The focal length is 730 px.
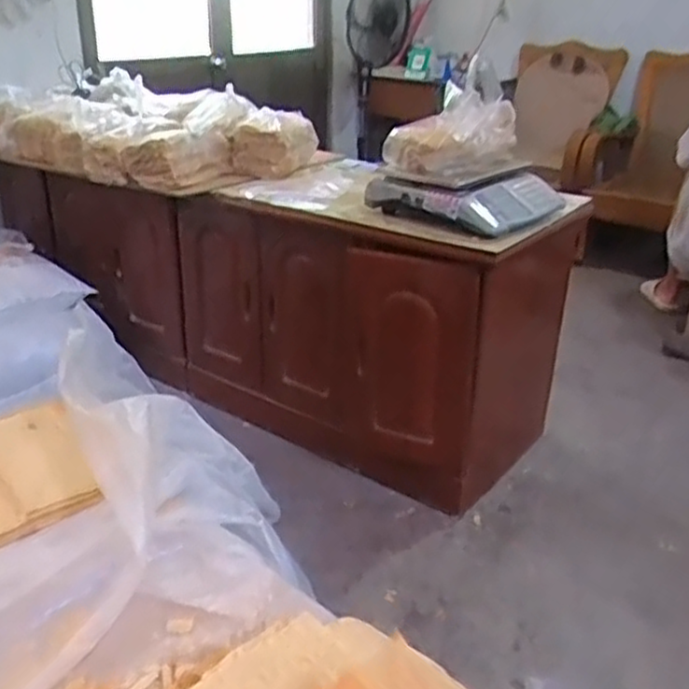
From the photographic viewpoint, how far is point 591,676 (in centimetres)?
146.3

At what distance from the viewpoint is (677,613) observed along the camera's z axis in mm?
1590

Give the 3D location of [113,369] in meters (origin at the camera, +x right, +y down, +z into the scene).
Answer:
(-0.396, 0.042, 1.247)

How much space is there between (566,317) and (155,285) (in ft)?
4.692

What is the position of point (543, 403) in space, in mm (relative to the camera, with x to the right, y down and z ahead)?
(657, 195, 2396)

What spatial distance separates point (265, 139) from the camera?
2001mm

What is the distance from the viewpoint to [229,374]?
7.223 ft

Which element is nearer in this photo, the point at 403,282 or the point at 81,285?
the point at 403,282

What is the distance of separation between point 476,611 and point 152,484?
85.3 centimetres

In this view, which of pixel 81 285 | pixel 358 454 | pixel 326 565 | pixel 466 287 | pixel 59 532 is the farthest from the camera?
pixel 81 285

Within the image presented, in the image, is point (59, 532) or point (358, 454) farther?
point (358, 454)

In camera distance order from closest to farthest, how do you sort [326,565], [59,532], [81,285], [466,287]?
[59,532] → [466,287] → [326,565] → [81,285]

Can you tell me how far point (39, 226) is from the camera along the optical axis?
94.40 inches

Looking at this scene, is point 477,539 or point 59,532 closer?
point 59,532

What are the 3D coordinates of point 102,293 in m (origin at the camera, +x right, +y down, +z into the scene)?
(-0.783, -0.164, 2.348)

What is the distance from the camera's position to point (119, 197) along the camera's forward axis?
218.8cm

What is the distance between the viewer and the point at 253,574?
90.6 cm

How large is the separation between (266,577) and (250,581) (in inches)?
0.79

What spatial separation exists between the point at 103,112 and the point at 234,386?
89.0cm

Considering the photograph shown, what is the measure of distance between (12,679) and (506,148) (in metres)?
1.440

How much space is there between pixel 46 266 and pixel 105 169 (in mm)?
567

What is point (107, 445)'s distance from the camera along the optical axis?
961 mm

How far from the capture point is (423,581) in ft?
5.837
